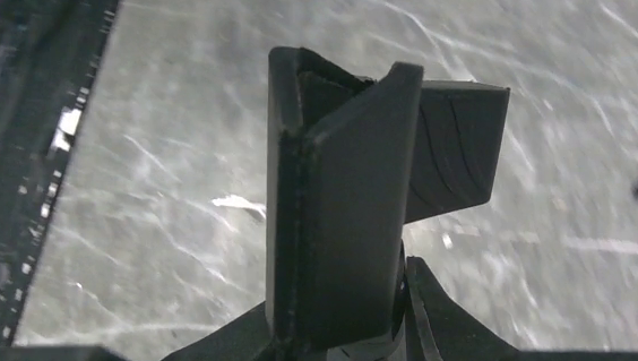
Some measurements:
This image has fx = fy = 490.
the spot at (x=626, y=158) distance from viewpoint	0.322 m
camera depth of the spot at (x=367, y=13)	0.377 m
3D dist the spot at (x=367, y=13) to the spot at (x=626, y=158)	0.218 m
